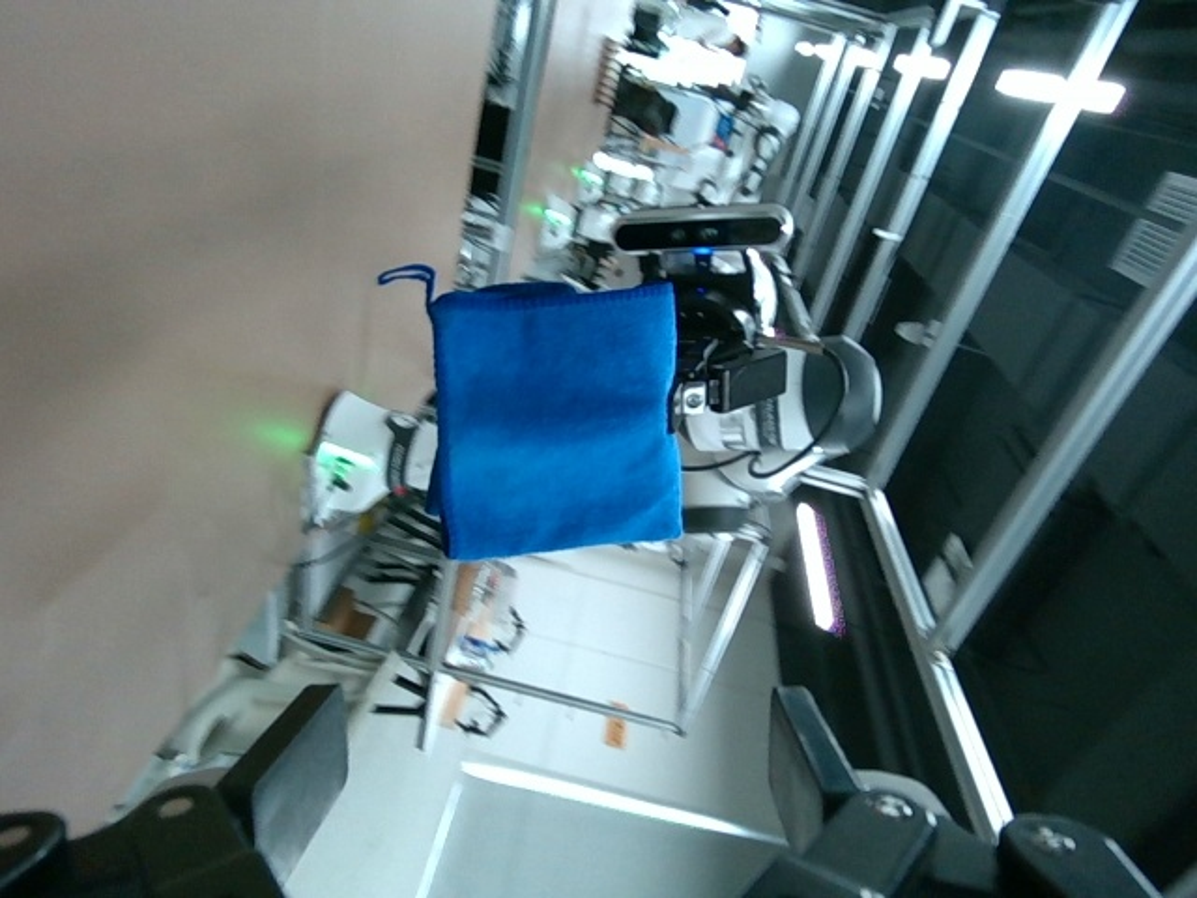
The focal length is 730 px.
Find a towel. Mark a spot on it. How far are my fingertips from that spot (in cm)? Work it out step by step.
Where the fingertips would meet: at (558, 731), depth: about 16.4 cm
Towel: at (554, 375), depth: about 30.6 cm
Forward = object depth - fingertip depth = 30.6 - 16.4 = 14.2 cm
Right of the fingertips: about -1.1 cm
Down from the fingertips: about -9.7 cm
Straight-line distance = sqrt(forward^2 + right^2 + down^2) = sqrt(14.2^2 + (-1.1)^2 + (-9.7)^2) = 17.2 cm
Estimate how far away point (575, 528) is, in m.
0.320
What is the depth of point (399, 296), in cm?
137.8
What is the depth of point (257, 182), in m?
0.791
